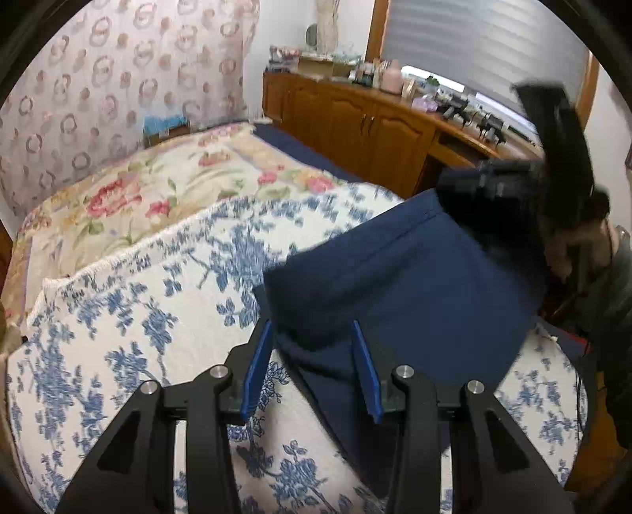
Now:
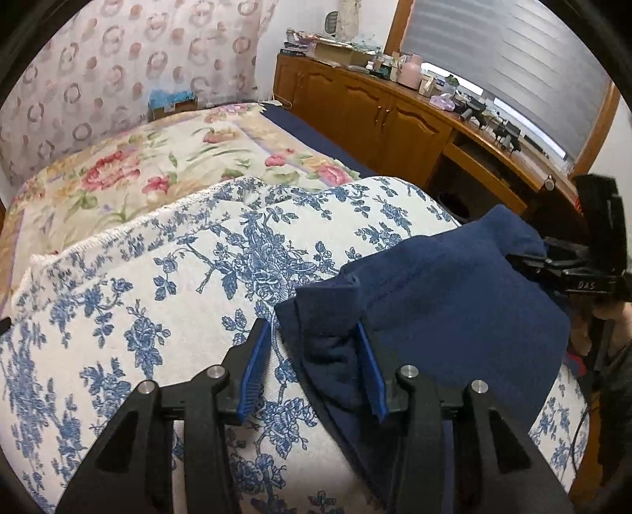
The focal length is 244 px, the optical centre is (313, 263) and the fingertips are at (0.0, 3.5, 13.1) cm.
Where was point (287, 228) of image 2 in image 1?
[266, 235]
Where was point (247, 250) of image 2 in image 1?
[235, 255]
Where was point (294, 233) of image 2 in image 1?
[272, 239]
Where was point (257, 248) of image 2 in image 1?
[243, 253]
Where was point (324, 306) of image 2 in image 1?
[299, 296]
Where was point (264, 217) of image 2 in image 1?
[248, 228]
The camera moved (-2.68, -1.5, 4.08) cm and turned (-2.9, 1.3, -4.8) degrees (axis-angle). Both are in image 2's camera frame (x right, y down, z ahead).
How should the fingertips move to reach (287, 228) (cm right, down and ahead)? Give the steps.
Same point in image 1: (266, 235)
Lens distortion: small
Without the rotation = (266, 235) rotated by (2.9, -1.3, 4.8) degrees = (263, 218)
Disparity in x = 263 - 287 = -24 px
Pixels from centre = 263 - 313 = -50 px
Depth = (focal length * move right - pixels from centre * move ahead) / disparity = (244 * (-2.68) - (-50) * 4.08) / (-24) = (-653.92 - (-204)) / (-24) = -449.92 / (-24) = 18.7 cm
Right of the camera = (x - centre x) * depth / focal length = (287 - 313) * 18.7 / 244 = -2.0 cm
Down from the camera = (y - centre y) * depth / focal length = (228 - 263) * 18.7 / 244 = -2.7 cm
Offset = (right, down, depth) - fingertips = (-2.0, -2.7, 18.7) - (0.0, 3.5, 13.1) = (-2.0, -6.2, 5.6) cm
Between the fingers? no
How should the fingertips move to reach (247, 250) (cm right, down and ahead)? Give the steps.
Same point in image 1: (235, 255)
Lens distortion: too large to triangulate
Estimated depth ~ 16.4 cm
Right of the camera ~ -4.6 cm
Down from the camera ~ -0.9 cm
Offset = (right, down, depth) - fingertips = (-4.6, -0.9, 16.4) - (0.0, 3.5, 13.1) = (-4.6, -4.4, 3.3) cm
Between the fingers? no
